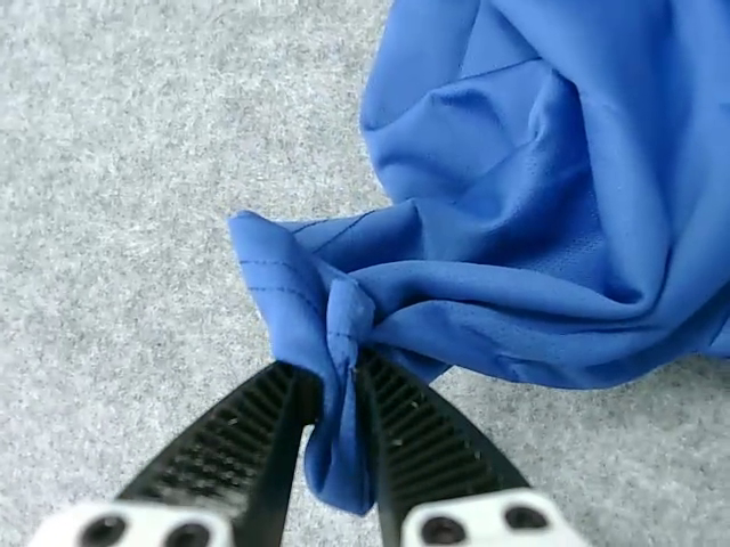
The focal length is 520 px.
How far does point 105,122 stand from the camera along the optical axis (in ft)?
0.80

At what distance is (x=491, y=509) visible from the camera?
0.251 feet

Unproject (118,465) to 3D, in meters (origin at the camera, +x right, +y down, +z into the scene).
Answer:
(-0.107, 0.090, 0.239)

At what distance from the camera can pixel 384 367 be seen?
0.12 meters

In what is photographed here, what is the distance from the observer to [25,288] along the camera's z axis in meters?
0.26

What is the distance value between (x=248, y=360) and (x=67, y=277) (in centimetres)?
10.3

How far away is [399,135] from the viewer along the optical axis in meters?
0.17

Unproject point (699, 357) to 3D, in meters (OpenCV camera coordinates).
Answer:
(0.113, 0.029, 0.170)

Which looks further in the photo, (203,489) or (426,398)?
(426,398)

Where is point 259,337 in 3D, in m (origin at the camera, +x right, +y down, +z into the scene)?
(-0.039, 0.029, 0.218)

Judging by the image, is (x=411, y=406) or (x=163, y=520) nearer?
(x=163, y=520)

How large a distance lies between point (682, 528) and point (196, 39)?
0.864 feet

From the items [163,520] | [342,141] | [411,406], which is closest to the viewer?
[163,520]

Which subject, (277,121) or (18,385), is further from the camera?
(18,385)

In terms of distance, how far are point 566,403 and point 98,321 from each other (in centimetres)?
20.4

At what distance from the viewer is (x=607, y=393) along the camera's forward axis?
177 millimetres

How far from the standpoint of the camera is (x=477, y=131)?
0.543 ft

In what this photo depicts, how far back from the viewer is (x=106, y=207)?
0.798 feet

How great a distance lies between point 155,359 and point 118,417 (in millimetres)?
34

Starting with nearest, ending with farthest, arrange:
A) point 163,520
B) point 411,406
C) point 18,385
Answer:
point 163,520, point 411,406, point 18,385

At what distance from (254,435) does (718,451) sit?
0.16 metres

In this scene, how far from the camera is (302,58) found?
214mm

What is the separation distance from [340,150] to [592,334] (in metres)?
0.12
